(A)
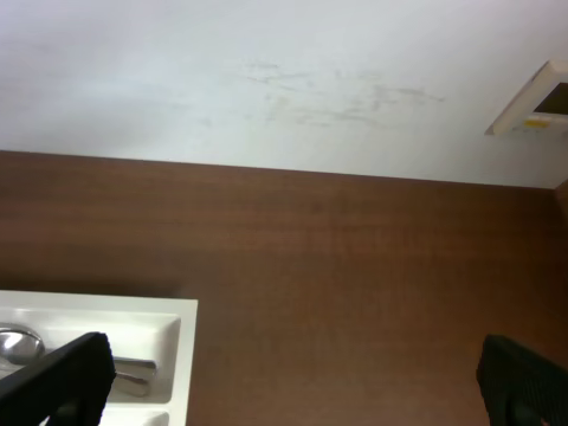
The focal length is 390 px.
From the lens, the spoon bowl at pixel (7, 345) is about 440 millimeters away.
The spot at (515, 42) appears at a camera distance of 436 millimeters.
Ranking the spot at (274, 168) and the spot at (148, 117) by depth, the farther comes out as the spot at (274, 168).
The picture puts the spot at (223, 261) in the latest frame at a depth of 551 millimeters.
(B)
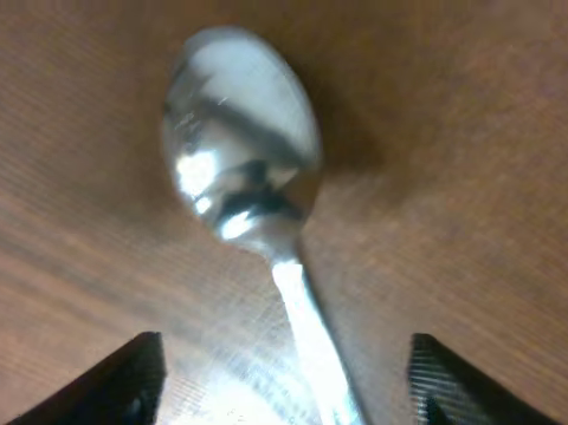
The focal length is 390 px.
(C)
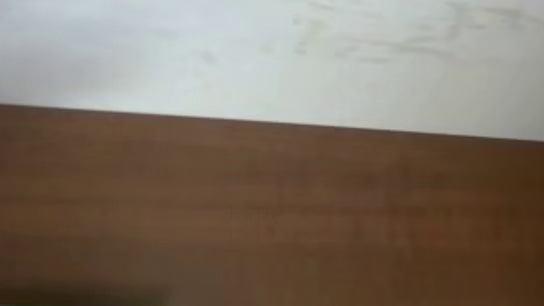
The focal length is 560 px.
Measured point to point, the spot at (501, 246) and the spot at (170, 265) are 344 millimeters apart.
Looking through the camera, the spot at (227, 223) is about 572 millimeters away.
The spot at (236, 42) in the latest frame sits 542 millimeters from the camera.
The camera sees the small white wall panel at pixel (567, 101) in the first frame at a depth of 506 millimeters.
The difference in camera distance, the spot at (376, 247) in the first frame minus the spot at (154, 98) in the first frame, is 94 millimeters.
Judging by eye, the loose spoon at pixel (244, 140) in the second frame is 109 millimeters from the camera.
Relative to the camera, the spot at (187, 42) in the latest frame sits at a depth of 545 millimeters.
